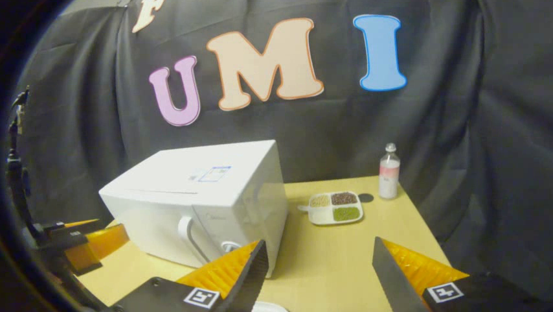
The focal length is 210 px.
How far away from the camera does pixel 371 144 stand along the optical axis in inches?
25.92

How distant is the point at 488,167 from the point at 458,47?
52.1 centimetres

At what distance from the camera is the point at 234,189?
1.045 feet

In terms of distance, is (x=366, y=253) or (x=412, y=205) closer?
(x=366, y=253)

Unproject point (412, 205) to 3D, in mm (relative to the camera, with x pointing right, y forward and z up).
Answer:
(385, 490, -165)

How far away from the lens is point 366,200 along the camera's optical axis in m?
0.58

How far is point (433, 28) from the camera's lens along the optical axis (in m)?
0.42

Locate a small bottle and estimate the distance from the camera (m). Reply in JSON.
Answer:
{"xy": [388, 172], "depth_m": 0.519}

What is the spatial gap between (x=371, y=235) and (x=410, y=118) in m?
0.45

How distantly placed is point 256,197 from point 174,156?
1.039 ft

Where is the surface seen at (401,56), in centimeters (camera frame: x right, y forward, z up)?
(38.1, 50.6, 37.0)

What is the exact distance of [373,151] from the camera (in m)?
0.67

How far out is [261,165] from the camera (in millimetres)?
419

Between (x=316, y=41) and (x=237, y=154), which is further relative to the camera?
(x=316, y=41)

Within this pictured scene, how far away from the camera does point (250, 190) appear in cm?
34.9

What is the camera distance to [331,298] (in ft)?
0.97

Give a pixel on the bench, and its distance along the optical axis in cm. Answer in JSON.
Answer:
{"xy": [342, 281], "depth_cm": 33.0}

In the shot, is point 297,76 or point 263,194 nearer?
point 263,194

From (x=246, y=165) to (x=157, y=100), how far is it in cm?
64.7
